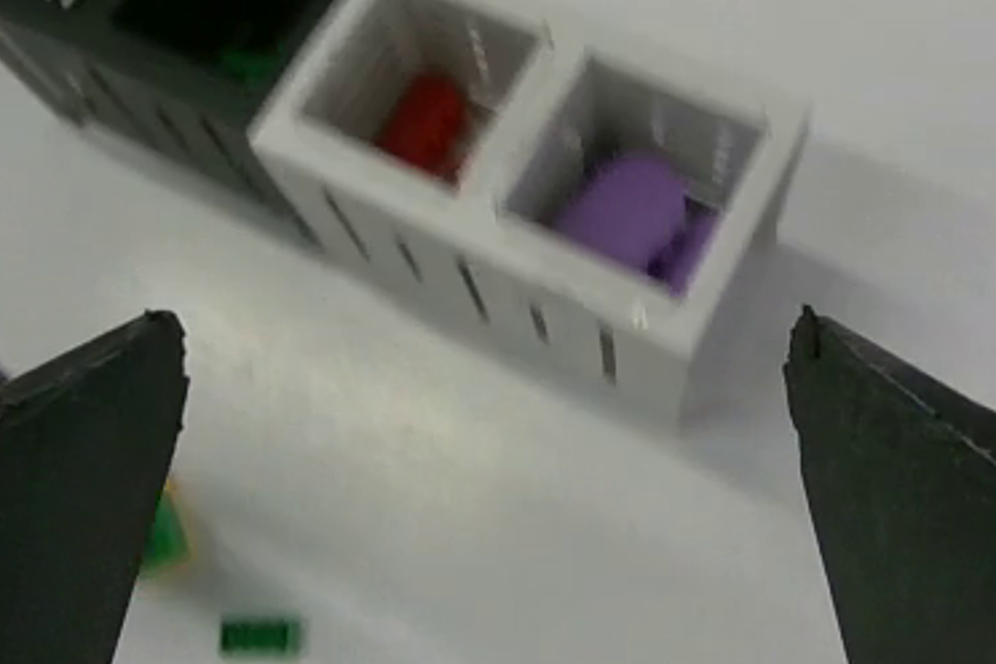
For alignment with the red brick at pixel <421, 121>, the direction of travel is left.
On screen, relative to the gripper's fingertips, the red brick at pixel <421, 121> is higher.
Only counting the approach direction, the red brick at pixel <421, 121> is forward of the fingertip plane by 26 cm.
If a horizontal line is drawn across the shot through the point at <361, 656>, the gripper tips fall above it.
